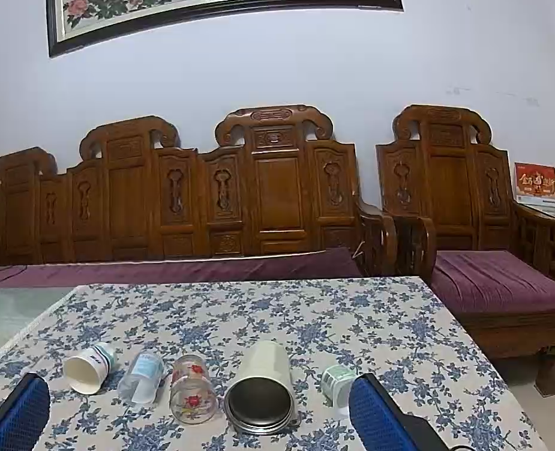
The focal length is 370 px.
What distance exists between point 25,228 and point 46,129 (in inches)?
22.41

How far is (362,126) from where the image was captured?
1.63 m

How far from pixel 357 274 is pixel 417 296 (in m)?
0.48

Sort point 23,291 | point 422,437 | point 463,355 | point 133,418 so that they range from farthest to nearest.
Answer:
1. point 23,291
2. point 463,355
3. point 133,418
4. point 422,437

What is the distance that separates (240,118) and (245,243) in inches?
22.25

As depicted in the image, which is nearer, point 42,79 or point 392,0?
point 392,0

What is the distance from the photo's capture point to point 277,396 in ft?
1.41

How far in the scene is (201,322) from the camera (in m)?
0.75

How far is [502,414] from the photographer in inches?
16.50

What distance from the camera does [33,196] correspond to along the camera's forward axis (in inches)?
66.50

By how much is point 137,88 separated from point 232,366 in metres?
1.52

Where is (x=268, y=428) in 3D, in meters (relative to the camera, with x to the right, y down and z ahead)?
(-0.002, 0.258, 0.426)

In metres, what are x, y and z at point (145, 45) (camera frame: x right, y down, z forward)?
(-0.597, -0.911, 1.596)

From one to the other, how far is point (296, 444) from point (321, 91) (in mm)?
1508

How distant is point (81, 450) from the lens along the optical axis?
1.208 ft

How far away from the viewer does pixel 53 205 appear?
1683mm

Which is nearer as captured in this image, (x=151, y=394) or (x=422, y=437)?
(x=422, y=437)

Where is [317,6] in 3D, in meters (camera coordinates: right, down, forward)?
(0.238, -1.037, 1.533)

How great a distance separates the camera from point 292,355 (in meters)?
0.62

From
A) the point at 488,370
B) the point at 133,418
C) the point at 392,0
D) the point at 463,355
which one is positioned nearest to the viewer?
the point at 133,418

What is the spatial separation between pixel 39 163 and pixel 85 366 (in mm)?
1655

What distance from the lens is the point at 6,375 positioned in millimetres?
511

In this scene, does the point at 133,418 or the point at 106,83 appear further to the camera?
the point at 106,83
